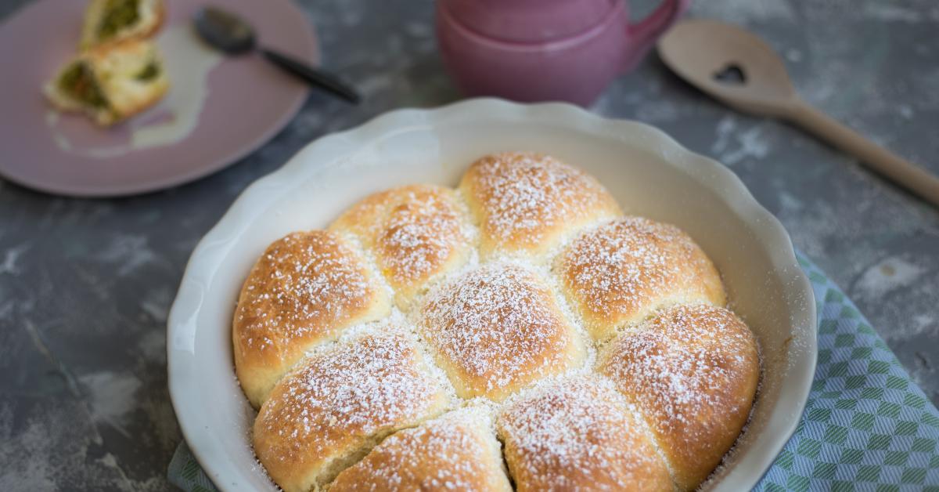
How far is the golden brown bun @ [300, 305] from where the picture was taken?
19.8 inches
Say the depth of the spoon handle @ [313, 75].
26.6 inches
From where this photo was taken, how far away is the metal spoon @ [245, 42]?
28.1 inches
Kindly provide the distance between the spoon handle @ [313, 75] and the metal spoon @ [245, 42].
2.7 inches
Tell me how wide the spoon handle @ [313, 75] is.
0.4 inches
